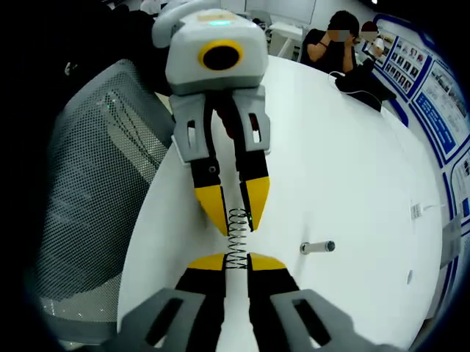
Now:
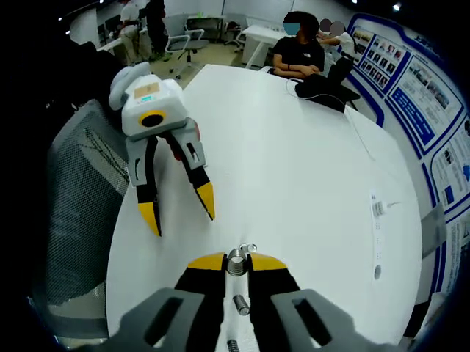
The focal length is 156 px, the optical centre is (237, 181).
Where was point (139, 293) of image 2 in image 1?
hidden
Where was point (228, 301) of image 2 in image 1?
hidden
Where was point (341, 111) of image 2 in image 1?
[378, 110]
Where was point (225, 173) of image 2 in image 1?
[281, 159]
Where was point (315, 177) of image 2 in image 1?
[365, 173]
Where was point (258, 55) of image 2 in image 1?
[285, 52]
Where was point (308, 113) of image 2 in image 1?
[350, 108]
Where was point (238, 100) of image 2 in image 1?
[283, 87]
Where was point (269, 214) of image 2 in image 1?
[328, 209]
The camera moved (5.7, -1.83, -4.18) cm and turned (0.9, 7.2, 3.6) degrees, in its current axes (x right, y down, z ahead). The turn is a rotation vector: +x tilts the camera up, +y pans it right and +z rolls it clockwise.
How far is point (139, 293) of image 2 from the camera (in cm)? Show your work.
Same point in image 1: hidden, so can't triangulate
Estimated depth ≈ 16.3 cm
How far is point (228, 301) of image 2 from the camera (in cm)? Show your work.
Same point in image 1: hidden, so can't triangulate
Estimated depth ≈ 18.4 cm
